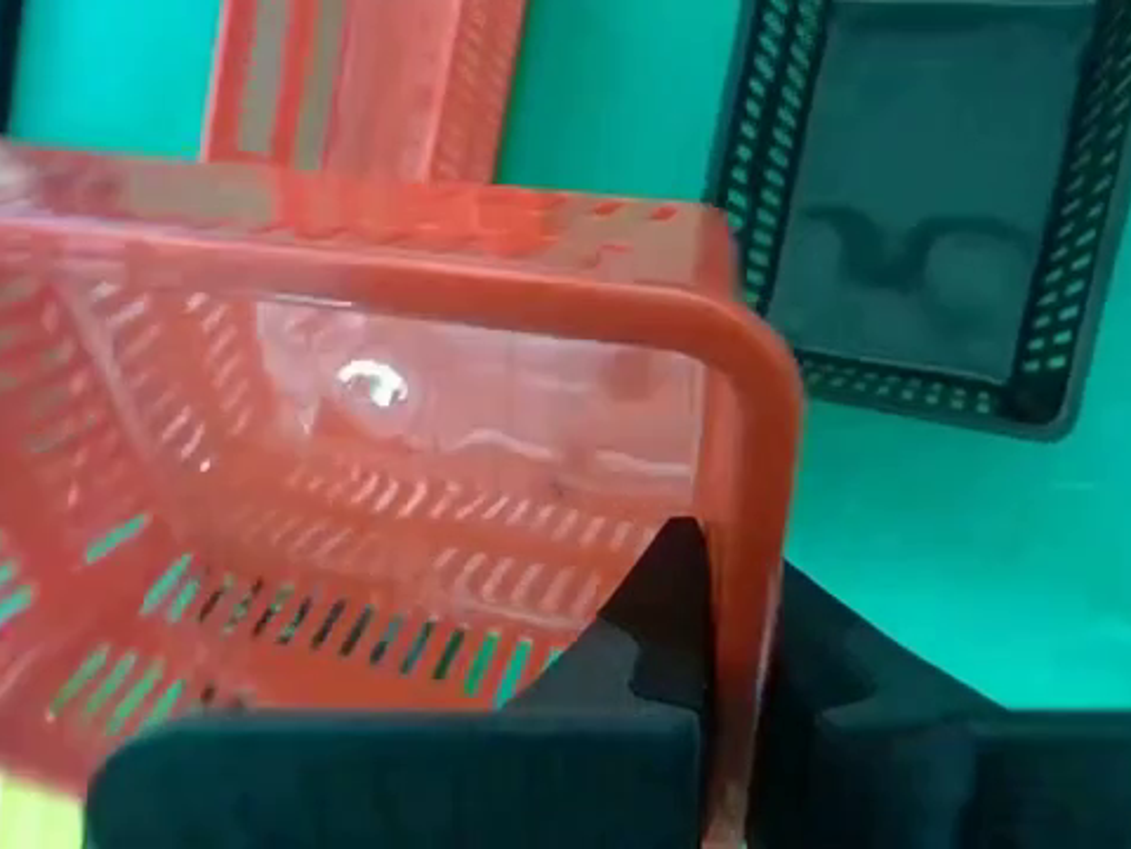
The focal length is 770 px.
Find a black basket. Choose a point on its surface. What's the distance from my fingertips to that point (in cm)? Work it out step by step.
Where the fingertips would meet: pixel (711, 565), depth ≈ 11.0 cm
Black basket: pixel (967, 314), depth ≈ 25.4 cm
Forward = object depth − fingertip depth = 25.4 − 11.0 = 14.4 cm
Right of the fingertips ≈ 9.9 cm
Down from the fingertips ≈ -5.8 cm
Distance = √(forward² + right² + down²) = √(14.4² + 9.9² + (-5.8)²) = 18.4 cm
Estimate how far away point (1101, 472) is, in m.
0.239
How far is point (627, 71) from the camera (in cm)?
30.5
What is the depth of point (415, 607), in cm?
16.6
